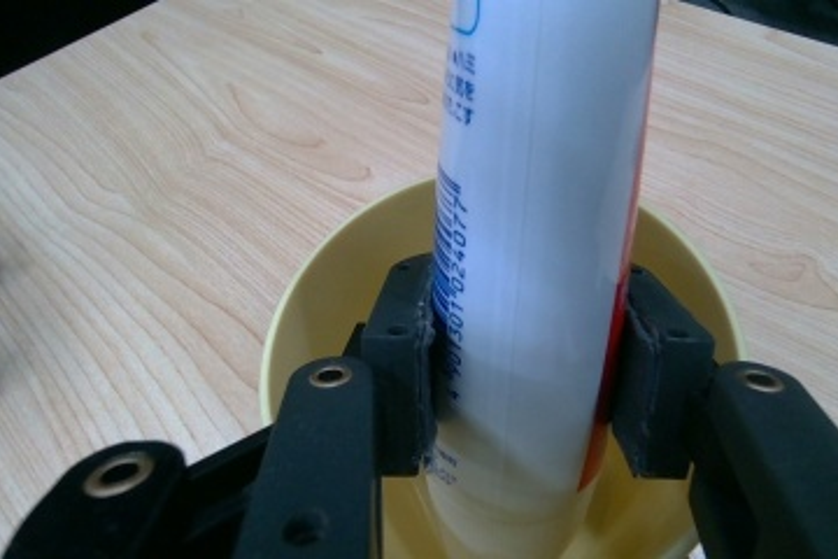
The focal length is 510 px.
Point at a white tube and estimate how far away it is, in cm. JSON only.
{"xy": [545, 285], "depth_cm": 7.0}
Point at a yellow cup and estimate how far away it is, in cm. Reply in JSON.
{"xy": [343, 262], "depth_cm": 9.6}
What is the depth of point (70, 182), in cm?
28.5
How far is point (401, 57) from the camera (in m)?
0.327
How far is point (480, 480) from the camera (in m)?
0.088
